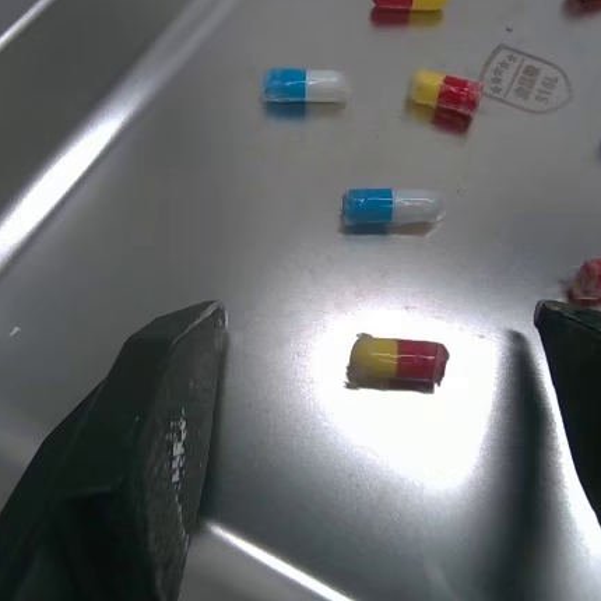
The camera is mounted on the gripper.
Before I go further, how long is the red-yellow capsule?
0.018 m
